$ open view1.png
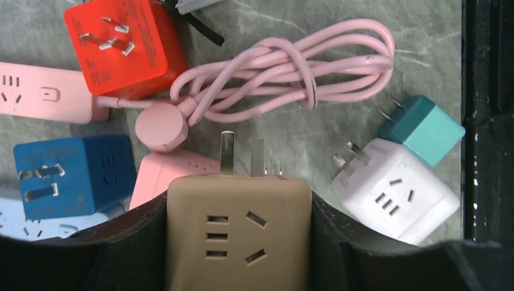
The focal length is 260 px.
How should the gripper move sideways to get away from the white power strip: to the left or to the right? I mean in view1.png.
Right
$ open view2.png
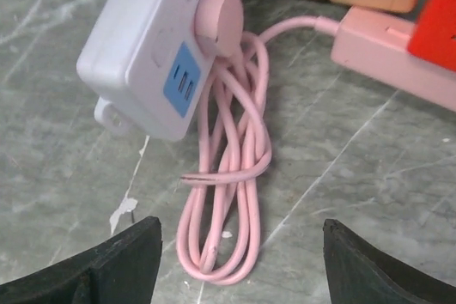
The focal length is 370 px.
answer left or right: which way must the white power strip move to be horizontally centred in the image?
Right
